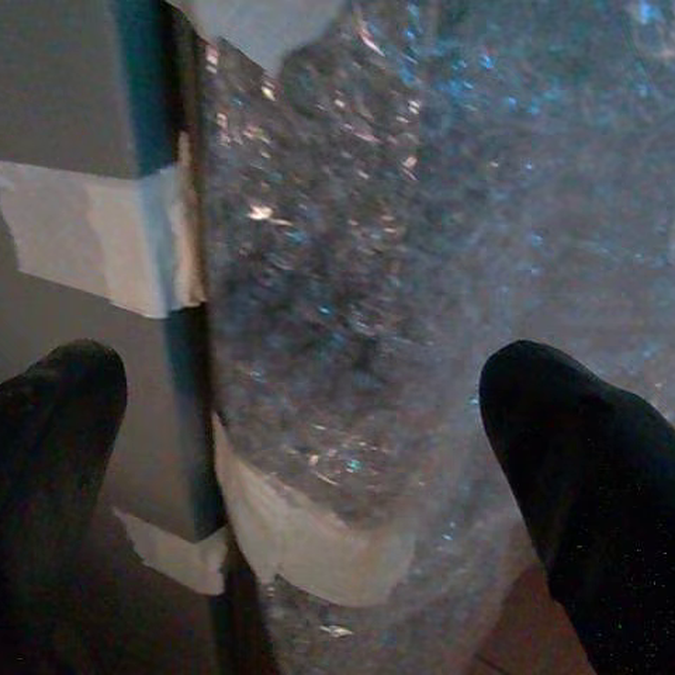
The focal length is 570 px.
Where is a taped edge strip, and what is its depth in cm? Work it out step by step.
Location: (291, 537)
Endpoints: (223, 490), (394, 586)
Apparent size = √((394 − 223)² + (586 − 490)²) = 196 px
Actual size ≈ 5.5 cm
Distance = focal length × actual size / apparent size = 570 × 5.5 / 196 = 16.0 cm
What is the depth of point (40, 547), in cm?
6.8
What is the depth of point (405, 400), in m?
0.127
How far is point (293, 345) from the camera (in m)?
0.125
